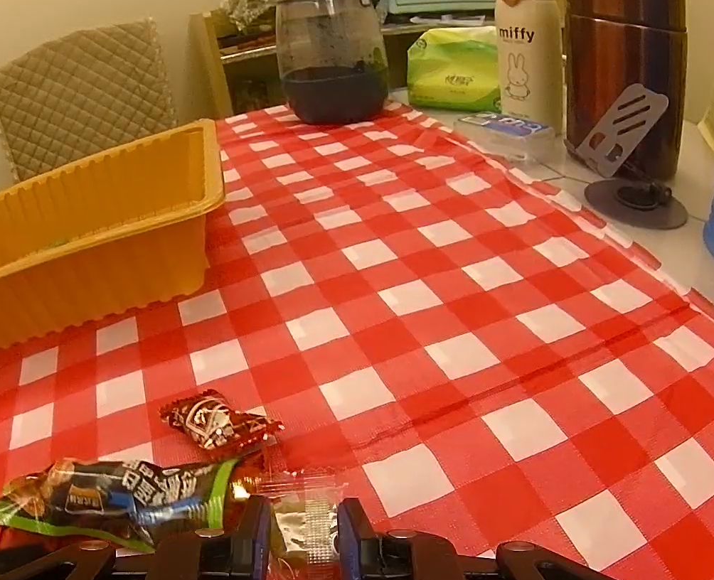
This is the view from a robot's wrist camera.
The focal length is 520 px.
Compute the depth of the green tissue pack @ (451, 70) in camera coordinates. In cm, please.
About 60.8 centimetres.

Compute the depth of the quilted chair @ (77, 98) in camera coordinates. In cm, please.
About 106.7 centimetres.

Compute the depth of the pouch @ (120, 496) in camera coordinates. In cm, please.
About 16.3 centimetres.

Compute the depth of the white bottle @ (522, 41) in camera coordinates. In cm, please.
About 47.2 centimetres.

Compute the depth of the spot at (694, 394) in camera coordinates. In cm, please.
About 21.3 centimetres.

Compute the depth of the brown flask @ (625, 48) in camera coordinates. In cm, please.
About 37.2 centimetres.

